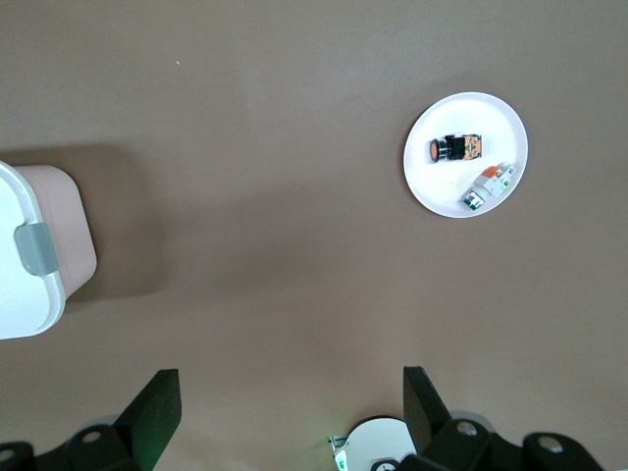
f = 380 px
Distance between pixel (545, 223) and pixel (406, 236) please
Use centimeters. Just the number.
22.4
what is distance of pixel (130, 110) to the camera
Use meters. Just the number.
0.564
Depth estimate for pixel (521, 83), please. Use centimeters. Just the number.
55.3
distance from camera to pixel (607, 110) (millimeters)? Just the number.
561
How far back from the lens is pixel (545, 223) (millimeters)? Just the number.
609
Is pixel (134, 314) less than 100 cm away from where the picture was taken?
yep
